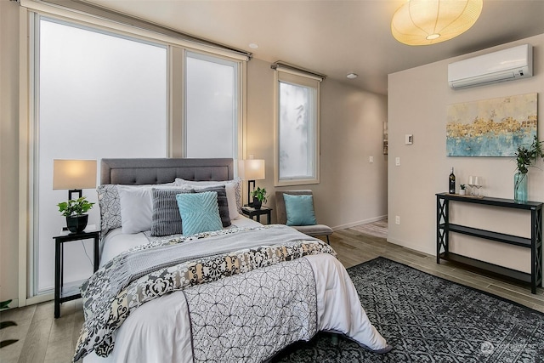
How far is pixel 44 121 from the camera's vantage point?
2.40m

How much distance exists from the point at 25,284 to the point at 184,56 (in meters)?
2.77

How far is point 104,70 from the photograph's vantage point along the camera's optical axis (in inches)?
105

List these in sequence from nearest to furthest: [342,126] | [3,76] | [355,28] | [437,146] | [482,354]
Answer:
[482,354], [3,76], [355,28], [437,146], [342,126]

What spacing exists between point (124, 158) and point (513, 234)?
4.41 m

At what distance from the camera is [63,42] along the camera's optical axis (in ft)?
8.15

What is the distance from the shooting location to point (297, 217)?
147 inches

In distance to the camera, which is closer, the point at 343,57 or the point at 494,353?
the point at 494,353

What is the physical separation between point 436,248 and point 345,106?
2824mm

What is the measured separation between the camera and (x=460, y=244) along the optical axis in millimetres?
3480

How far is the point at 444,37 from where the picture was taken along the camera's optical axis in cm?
203

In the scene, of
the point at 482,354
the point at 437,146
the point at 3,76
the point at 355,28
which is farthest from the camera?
the point at 437,146

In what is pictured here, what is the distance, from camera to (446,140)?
3500mm

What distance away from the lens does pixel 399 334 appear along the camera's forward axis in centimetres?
196

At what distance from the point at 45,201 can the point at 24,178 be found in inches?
10.1

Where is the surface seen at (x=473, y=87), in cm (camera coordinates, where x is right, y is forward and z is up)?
(251, 325, 116)

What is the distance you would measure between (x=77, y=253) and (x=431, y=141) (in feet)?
14.8

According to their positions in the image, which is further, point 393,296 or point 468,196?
point 468,196

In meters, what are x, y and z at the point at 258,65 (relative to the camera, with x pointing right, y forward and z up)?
(-0.19, 3.69, 1.65)

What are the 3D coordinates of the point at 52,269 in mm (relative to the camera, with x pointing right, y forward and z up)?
(-2092, 2486, -842)

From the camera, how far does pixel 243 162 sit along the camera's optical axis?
3262 millimetres

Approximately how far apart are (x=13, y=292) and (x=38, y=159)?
1.20 m

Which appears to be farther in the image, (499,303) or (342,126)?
(342,126)
